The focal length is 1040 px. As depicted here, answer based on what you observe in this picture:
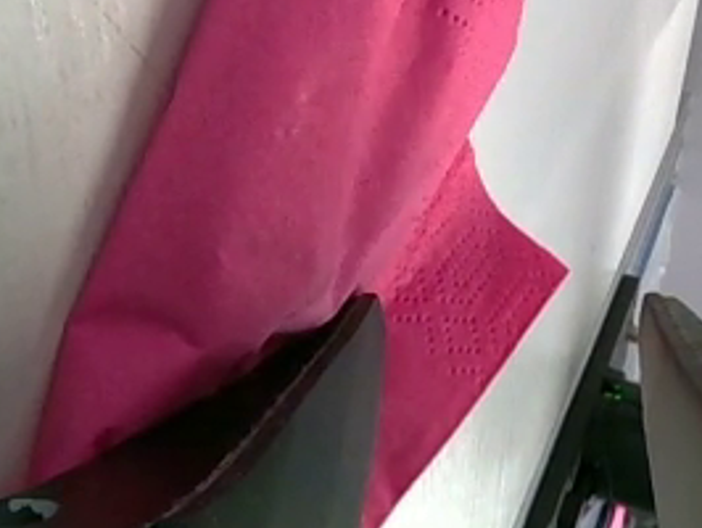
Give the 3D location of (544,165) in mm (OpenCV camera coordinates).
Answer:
(54, -29, 307)

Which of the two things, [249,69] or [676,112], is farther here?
[676,112]

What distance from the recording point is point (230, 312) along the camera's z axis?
0.110 metres

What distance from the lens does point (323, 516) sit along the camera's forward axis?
12.2 centimetres

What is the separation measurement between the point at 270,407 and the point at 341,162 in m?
0.028

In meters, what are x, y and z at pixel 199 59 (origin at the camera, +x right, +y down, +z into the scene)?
(-0.016, -0.020, 0.107)

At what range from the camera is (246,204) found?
10.8cm

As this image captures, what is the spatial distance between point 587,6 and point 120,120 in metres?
0.233

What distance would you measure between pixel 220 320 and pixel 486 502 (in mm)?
265

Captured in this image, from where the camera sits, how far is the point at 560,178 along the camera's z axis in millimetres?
335

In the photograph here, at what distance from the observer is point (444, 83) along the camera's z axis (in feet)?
0.430

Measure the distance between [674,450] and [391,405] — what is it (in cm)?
5.7

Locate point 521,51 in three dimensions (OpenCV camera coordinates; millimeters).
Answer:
(39, -52, 253)

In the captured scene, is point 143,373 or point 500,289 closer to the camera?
point 143,373

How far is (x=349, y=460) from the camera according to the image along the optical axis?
0.460 feet

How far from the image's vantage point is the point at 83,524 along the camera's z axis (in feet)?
0.255

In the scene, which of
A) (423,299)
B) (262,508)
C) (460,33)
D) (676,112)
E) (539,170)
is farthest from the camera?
(676,112)

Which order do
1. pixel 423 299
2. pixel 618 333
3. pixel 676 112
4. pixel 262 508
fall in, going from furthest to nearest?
pixel 676 112 > pixel 618 333 > pixel 423 299 > pixel 262 508

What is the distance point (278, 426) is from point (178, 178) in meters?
0.026

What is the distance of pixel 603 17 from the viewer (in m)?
0.338

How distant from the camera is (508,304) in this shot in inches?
7.21

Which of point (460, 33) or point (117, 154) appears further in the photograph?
point (460, 33)

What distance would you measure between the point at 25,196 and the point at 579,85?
0.838 ft
